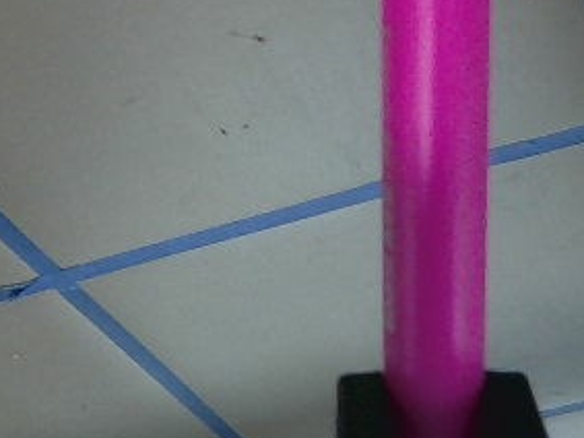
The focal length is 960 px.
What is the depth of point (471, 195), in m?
0.13
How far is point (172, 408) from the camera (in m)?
0.49
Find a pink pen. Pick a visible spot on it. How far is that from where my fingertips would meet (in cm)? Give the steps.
Where the fingertips would meet: at (431, 432), depth ~ 16.0 cm
Pink pen: at (438, 131), depth ~ 12.5 cm
Ahead = object depth - fingertip depth = 12.5 - 16.0 = -3.5 cm
Right of the fingertips ~ -0.2 cm
Down from the fingertips ~ -5.2 cm
Total distance = sqrt(ahead**2 + right**2 + down**2) = sqrt((-3.5)**2 + (-0.2)**2 + (-5.2)**2) = 6.3 cm
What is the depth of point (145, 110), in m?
0.33
